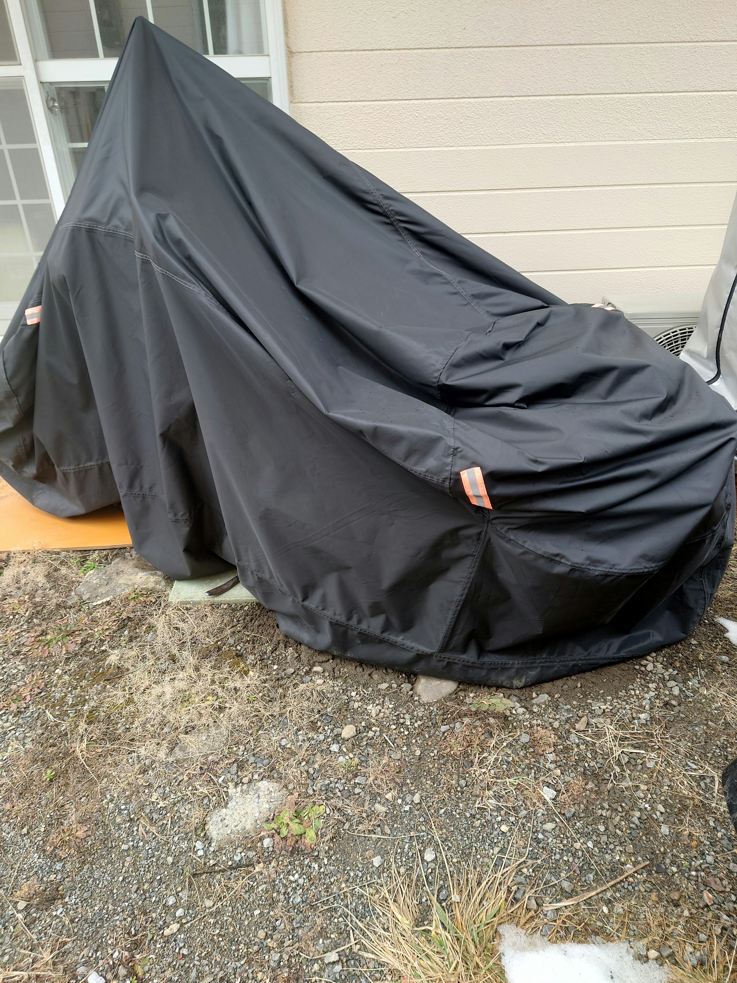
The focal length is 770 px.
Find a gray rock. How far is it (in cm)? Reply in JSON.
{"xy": [120, 579], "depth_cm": 191.0}
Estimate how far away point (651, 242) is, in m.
2.631
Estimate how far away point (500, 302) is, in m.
1.735
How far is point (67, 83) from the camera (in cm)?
234.8
